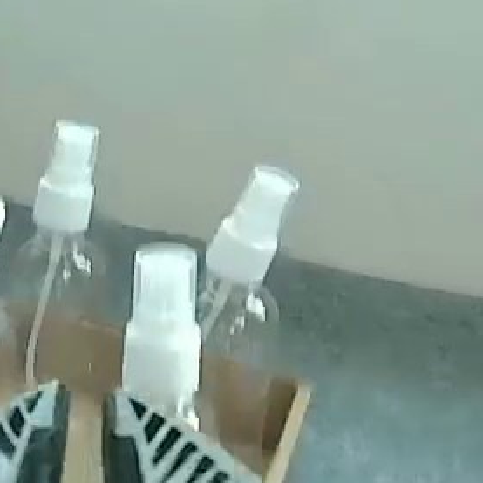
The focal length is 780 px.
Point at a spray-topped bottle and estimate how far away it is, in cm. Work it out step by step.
Position in the image: (54, 281)
Endpoints: (16, 253), (100, 253)
Apparent span = 100 − 16 = 84 px
Physical span ≈ 3.5 cm
Distance from the camera = focal length × physical span ÷ apparent span = 780 × 3.5 ÷ 84 = 32.5 cm
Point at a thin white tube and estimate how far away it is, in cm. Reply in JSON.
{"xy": [54, 246], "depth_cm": 31.2}
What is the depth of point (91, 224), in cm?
53.4
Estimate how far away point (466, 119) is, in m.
0.442
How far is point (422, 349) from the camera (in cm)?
42.9
